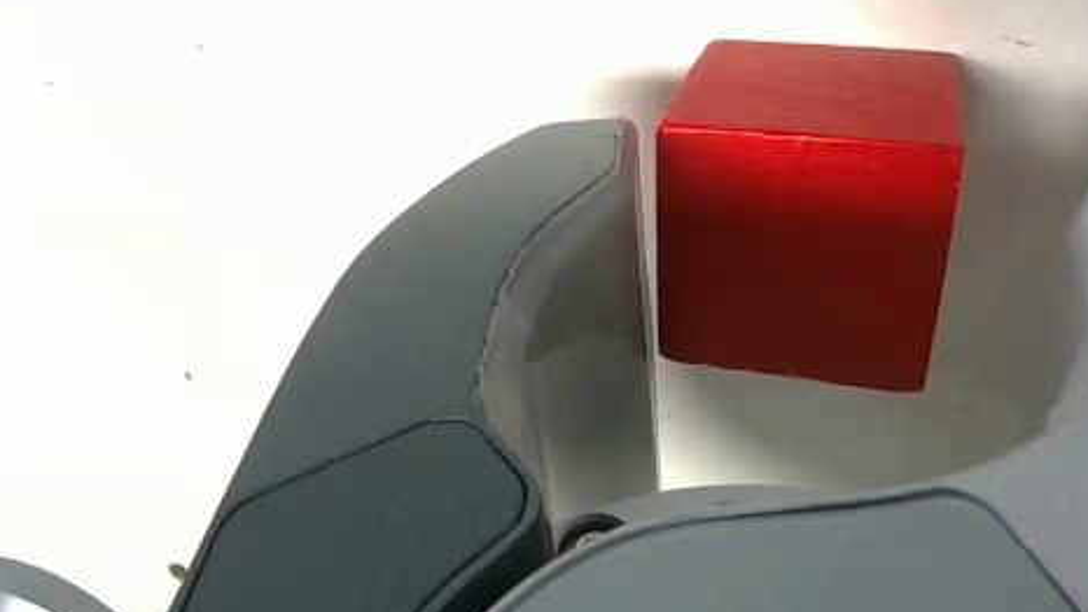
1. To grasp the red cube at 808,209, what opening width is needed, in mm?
40
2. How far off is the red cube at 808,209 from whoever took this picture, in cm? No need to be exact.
12
